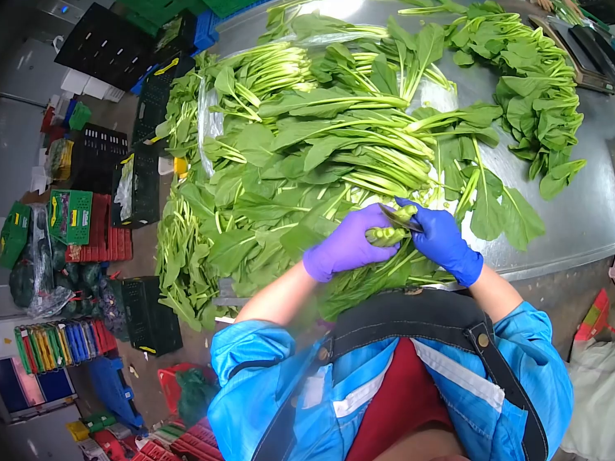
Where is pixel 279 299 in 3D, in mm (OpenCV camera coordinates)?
(-41, 99, 352)

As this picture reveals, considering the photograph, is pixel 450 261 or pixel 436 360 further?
pixel 450 261

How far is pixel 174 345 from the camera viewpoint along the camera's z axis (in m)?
1.60

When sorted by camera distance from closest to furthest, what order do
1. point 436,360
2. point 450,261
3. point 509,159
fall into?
point 436,360
point 450,261
point 509,159

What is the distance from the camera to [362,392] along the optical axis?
0.589ft

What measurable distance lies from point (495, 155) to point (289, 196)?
0.51 meters

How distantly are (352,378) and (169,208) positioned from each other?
0.97m

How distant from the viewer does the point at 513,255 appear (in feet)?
1.43

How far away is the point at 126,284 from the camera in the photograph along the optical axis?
5.411ft

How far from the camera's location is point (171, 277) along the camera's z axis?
2.508ft

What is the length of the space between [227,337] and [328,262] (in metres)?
0.17

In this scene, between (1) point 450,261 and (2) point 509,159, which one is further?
(2) point 509,159

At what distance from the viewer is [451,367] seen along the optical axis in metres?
0.17

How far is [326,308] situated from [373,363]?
0.865ft

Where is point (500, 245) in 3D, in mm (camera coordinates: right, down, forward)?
(434, 28, 451)

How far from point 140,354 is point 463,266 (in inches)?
106.09

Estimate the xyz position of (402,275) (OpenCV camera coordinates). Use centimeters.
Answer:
(19.5, 9.1, 48.8)

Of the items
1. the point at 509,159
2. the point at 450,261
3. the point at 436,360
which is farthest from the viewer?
the point at 509,159

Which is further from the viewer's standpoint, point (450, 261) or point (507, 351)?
point (450, 261)

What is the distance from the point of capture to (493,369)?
0.559 feet

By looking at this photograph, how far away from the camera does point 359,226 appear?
1.064 ft

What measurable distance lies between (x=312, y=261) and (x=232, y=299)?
0.39m

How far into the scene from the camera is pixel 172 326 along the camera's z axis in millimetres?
1599
